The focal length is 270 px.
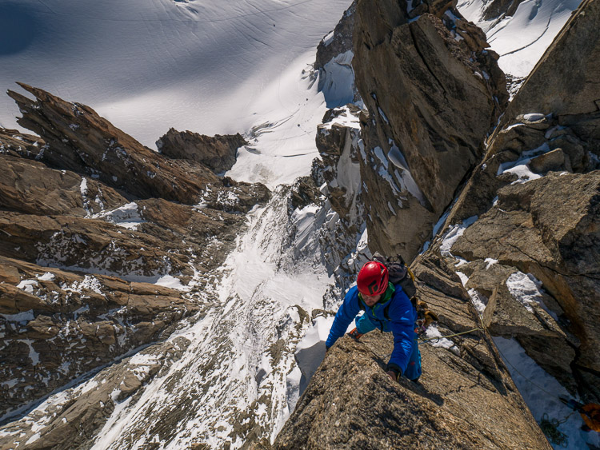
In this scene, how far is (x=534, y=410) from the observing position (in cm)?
506

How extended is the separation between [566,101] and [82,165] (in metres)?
52.1

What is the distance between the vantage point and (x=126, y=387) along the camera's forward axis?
20.2 metres

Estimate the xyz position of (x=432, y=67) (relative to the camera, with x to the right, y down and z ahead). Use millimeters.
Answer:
(5537, -6591, 11273)

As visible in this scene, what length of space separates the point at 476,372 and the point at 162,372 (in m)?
24.1

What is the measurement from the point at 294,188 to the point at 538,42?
28.1 m

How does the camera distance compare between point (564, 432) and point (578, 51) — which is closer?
point (564, 432)

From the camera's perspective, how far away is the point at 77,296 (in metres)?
24.5

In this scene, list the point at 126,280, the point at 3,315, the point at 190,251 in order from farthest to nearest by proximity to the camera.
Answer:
the point at 190,251
the point at 126,280
the point at 3,315

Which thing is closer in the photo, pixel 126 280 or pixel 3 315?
pixel 3 315

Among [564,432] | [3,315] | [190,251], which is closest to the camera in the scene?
[564,432]

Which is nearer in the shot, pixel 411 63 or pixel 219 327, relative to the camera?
pixel 411 63

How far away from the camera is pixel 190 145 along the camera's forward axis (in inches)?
2421

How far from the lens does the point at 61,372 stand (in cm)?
2181

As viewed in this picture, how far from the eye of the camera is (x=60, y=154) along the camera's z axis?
38.6 m

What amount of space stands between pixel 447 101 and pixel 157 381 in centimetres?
2622

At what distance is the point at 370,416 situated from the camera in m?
3.08

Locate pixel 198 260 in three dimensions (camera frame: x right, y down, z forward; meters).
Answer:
(-13.88, 4.79, 36.69)

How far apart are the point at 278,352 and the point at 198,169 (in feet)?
165

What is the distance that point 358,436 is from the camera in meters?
2.96

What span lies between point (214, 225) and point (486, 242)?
40.6 meters

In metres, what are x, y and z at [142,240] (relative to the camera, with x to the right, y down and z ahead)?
(-19.63, 1.99, 33.50)

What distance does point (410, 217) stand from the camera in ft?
46.3
